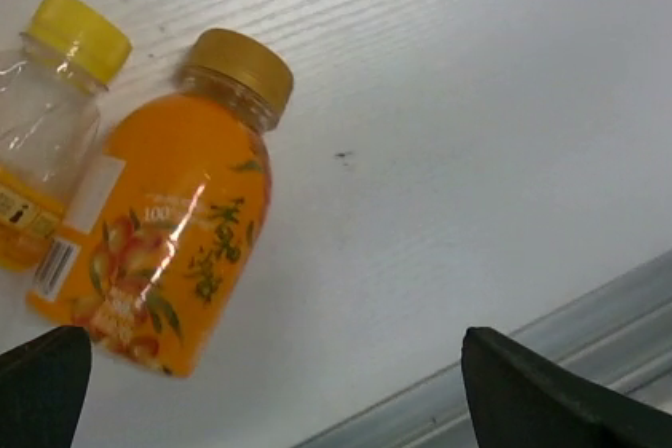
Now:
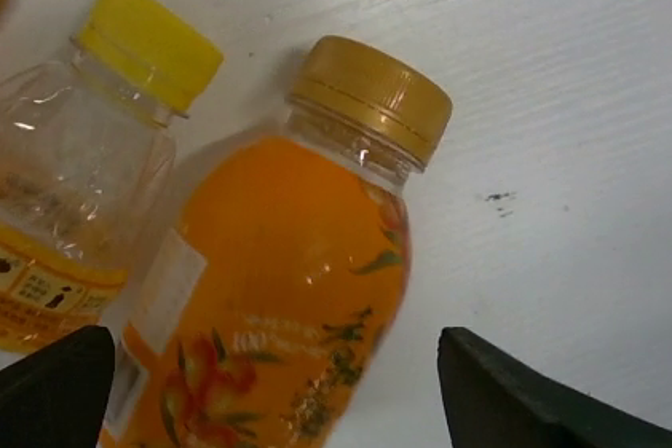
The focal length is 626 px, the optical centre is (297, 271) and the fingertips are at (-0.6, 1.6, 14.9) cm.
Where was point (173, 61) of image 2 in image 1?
[98, 43]
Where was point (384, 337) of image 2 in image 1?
[257, 234]
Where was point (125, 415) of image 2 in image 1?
[59, 281]
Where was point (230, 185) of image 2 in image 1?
[142, 121]
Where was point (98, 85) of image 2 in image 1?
[43, 63]
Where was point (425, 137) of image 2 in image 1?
[277, 92]
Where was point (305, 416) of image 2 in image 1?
[198, 279]
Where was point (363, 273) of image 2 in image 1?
[237, 171]
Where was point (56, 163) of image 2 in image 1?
[14, 114]
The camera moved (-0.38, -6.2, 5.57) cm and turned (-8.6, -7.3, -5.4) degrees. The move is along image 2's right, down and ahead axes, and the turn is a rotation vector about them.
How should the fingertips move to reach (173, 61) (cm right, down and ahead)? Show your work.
In image 1: (98, 43)
Lens distortion: small
Corrected for the turn = (98, 43) rotated by (8.6, 7.3, 5.4) degrees = (199, -77)
Disparity in y = -77 - 61 = -138 px
Pixels from centre = -77 - 271 = -348 px
Depth = (focal length · move down - pixels from centre · move ahead) / disparity = (626 · (-6.2) - (-348) · 5.57) / (-138) = (-3881.2 - (-1938.36)) / (-138) = -1942.84 / (-138) = 14.1 cm
Right of the camera = (x - centre x) · depth / focal length = (173 - 297) · 14.1 / 626 = -2.8 cm
Down from the camera = (y - centre y) · depth / focal length = (61 - 271) · 14.1 / 626 = -4.7 cm
From the fingertips = (right, down, depth) - fingertips = (-2.8, -4.7, 14.1) - (-0.6, 1.6, 14.9) = (-2.2, -6.3, -0.8) cm
Between the fingers? no
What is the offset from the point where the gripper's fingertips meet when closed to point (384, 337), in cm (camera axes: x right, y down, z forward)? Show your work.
In image 1: (257, 234)
Lens distortion: small
Corrected for the turn = (257, 234) rotated by (8.6, 7.3, 5.4) degrees = (345, 138)
Disparity in y = 138 - 337 = -199 px
Pixels from centre = 138 - 271 = -133 px
Depth = (focal length · move down - pixels from centre · move ahead) / disparity = (626 · (-6.2) - (-133) · 5.57) / (-199) = (-3881.2 - (-740.81)) / (-199) = -3140.39 / (-199) = 15.8 cm
Right of the camera = (x - centre x) · depth / focal length = (384 - 297) · 15.8 / 626 = 2.2 cm
Down from the camera = (y - centre y) · depth / focal length = (337 - 271) · 15.8 / 626 = 1.7 cm
From the fingertips = (right, down, depth) - fingertips = (2.2, 1.7, 15.8) - (-0.6, 1.6, 14.9) = (2.8, 0.1, 0.9) cm
Between the fingers? maybe
